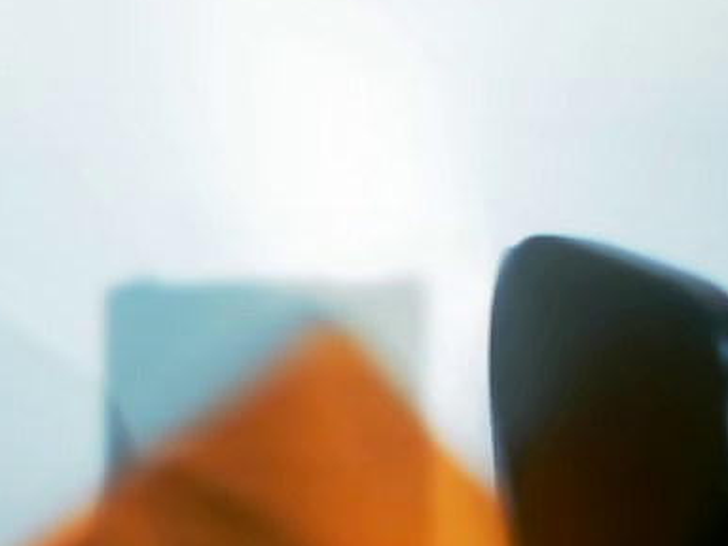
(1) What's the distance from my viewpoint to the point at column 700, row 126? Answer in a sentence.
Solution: The point at column 700, row 126 sits about 0.125 metres away.
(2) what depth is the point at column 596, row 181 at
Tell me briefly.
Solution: Looks like 0.124 metres.
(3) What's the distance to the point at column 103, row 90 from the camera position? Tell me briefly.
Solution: About 0.122 metres from the camera.
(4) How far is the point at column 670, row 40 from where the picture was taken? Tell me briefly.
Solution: Maybe 0.125 metres.
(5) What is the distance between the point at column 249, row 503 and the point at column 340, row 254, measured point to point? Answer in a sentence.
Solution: They're about 0.031 metres apart.
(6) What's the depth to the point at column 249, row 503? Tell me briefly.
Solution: 0.124 metres from the camera.
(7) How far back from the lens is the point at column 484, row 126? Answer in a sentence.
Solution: The point at column 484, row 126 sits about 0.124 metres away.
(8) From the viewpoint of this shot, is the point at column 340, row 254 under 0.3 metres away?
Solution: Yes.
